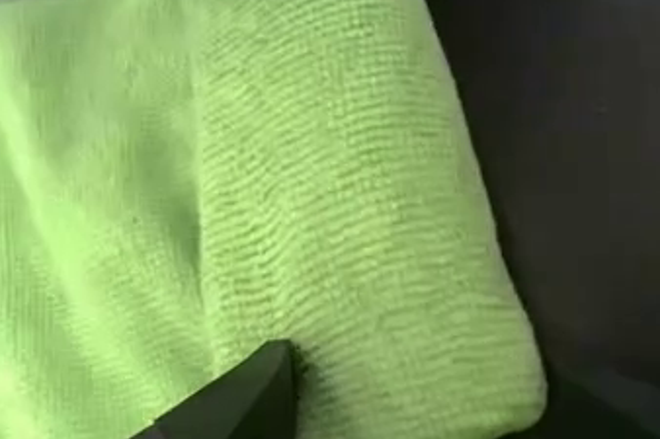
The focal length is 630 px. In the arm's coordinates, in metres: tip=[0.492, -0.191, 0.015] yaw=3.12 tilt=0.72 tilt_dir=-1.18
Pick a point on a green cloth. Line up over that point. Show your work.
Green cloth: pixel (153, 182)
Where the gripper would land: (423, 379)
Gap right in the picture ≈ -0.060 m
Gap up in the picture ≈ 0.046 m
Picture right, in the arm's axes = (cos(yaw), sin(yaw)) = (cos(3.12), sin(3.12)) = (-1.000, 0.022)
Picture up, in the arm's axes = (-sin(yaw), cos(yaw)) = (-0.022, -1.000)
Move = gap right · picture right + gap up · picture up = -0.060 · (-1.000, 0.022) + 0.046 · (-0.022, -1.000) = (0.059, -0.047) m
New position = tip + move = (0.492, -0.191) + (0.059, -0.047) = (0.551, -0.238) m
Length of the move = √(0.059² + (-0.047)²) = 0.075 m
Lined up to begin with (within 0.02 m)? 0.075 ≥ 0.02, so no
